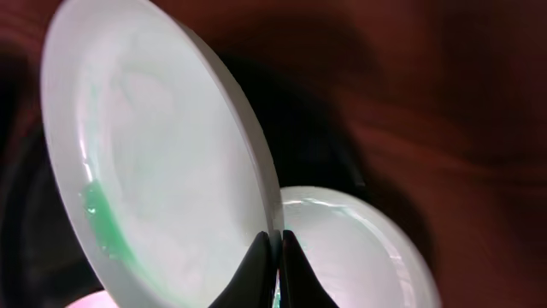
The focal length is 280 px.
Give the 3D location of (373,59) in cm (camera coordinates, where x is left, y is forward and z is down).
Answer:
(-9.5, 25.7, -8.7)

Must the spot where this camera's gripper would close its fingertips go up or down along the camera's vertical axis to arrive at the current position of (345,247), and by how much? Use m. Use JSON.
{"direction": "down", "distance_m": 0.047}

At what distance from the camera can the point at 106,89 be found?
162mm

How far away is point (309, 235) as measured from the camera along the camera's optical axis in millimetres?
243

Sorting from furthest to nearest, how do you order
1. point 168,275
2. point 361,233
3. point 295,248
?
1. point 361,233
2. point 168,275
3. point 295,248

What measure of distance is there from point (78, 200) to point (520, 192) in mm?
349

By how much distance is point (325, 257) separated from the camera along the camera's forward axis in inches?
9.58

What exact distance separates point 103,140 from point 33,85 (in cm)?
19.7

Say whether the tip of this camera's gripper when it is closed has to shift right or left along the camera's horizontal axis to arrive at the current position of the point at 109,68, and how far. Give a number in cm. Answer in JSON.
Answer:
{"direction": "left", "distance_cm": 9.0}

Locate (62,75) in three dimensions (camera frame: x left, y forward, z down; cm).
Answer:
(12.2, 16.1, -4.5)

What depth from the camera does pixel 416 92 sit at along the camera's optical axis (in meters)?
0.252

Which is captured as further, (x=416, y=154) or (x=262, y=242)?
(x=416, y=154)

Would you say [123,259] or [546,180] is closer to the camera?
[123,259]

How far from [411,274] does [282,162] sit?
0.145m

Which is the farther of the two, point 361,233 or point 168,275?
point 361,233

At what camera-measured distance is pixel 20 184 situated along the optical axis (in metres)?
0.280

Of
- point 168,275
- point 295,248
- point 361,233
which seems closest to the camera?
point 295,248

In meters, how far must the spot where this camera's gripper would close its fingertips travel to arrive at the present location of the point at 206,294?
0.075

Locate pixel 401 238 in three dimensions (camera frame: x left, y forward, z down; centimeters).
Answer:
(-10.7, 22.6, 7.0)

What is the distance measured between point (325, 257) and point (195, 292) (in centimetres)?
12.8

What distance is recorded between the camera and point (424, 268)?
233 millimetres

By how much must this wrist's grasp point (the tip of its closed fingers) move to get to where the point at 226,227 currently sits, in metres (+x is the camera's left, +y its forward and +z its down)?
(0.021, 0.037, 0.000)

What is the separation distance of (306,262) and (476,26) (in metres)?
0.290

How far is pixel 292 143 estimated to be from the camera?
0.257 m

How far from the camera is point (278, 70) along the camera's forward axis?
10.45 inches

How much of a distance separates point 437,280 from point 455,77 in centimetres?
18.2

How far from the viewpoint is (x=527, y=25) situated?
9.63 inches
